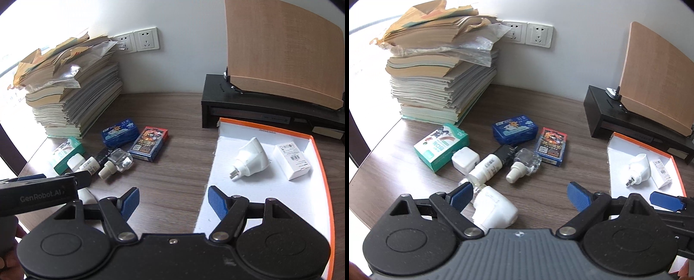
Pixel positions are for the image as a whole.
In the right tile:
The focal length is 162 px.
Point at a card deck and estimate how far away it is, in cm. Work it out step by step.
Position in the image: (551, 146)
Edge pixels: (537, 142), (564, 151)
Size in the image = √((564 - 537)² + (151 - 142)²) = 28 px
Real size ≈ 6.1 cm
Depth = focal length · real size / size in the image = 162 · 6.1 / 28 = 35.3 cm
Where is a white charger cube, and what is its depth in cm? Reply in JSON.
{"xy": [465, 160], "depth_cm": 27.6}
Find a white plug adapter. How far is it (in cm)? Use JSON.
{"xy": [493, 209], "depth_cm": 19.8}
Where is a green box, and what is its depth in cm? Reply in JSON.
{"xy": [441, 146], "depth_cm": 28.7}
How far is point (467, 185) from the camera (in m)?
0.13
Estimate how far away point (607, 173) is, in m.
0.32
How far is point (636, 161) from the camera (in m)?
0.29
